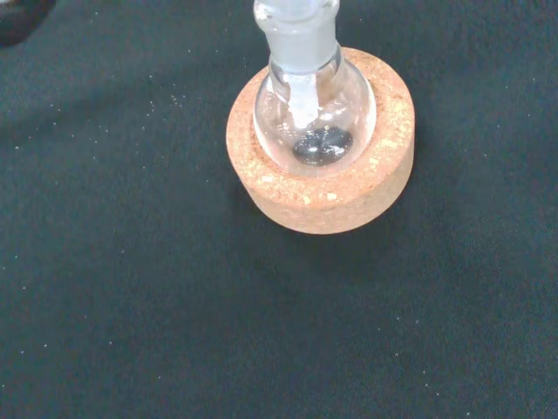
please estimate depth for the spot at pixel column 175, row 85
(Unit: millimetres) Estimated at 284 mm.
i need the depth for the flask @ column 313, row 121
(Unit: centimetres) Around 20.4 cm.
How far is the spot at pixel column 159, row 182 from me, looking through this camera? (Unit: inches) Estimated at 10.2 in.
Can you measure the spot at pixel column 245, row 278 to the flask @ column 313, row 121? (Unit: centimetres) Estimated: 7.4 cm.
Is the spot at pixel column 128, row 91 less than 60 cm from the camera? Yes.
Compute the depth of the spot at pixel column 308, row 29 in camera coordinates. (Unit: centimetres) Maybe 16.6 cm.
